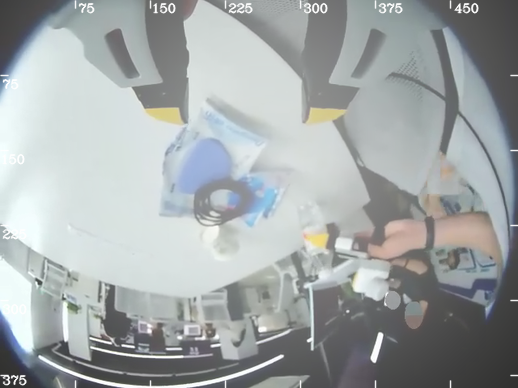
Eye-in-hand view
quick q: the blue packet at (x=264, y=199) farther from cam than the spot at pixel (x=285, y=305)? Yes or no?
No
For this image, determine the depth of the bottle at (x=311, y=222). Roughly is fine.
35 cm
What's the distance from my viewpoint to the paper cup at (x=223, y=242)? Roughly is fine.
36 cm
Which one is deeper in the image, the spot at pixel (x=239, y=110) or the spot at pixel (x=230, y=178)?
The spot at pixel (x=230, y=178)
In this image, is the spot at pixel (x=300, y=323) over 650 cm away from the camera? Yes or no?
No
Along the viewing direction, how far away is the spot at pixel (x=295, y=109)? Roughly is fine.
22 cm
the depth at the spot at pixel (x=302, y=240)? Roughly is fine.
56 cm
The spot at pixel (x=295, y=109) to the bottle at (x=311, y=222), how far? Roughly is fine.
24 cm
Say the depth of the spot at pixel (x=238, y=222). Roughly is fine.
40 cm
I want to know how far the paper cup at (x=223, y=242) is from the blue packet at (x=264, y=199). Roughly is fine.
14 cm
